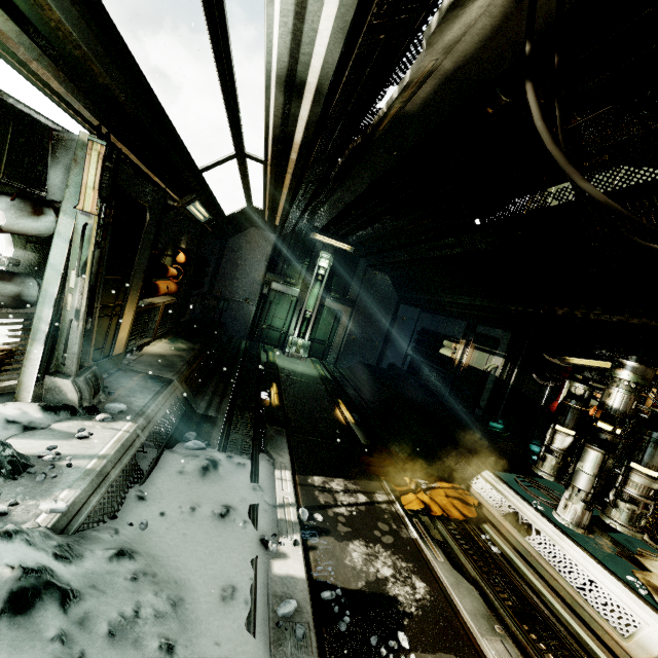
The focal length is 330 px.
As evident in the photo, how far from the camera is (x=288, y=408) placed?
681cm

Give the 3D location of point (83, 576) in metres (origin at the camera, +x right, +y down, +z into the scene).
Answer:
(-1.45, 1.47, 1.95)

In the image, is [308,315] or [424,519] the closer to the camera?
[424,519]

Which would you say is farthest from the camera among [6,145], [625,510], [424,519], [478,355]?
[478,355]

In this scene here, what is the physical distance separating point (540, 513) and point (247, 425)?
4534 millimetres

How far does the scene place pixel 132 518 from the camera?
2760 millimetres

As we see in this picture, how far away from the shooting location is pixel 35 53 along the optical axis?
77.8 inches

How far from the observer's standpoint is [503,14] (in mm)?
2357

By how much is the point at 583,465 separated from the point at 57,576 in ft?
18.7

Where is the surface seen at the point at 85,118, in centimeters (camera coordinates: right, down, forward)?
(-199, -172, 269)

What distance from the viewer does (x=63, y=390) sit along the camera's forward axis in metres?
3.34

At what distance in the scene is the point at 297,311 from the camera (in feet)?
41.2

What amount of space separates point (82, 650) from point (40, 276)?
134 inches

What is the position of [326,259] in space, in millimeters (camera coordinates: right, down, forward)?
(-93, -2520, 11945)

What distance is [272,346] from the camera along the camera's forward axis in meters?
12.5

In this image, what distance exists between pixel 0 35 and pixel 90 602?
3171 mm

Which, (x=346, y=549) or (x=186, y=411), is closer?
(x=346, y=549)

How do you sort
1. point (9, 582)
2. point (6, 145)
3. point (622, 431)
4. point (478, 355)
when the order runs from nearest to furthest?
point (9, 582) < point (6, 145) < point (622, 431) < point (478, 355)

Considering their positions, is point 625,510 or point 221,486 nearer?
point 221,486

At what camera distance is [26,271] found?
3.36 metres

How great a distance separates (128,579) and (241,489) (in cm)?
164

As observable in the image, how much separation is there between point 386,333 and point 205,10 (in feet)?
38.7

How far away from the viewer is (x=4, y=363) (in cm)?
364
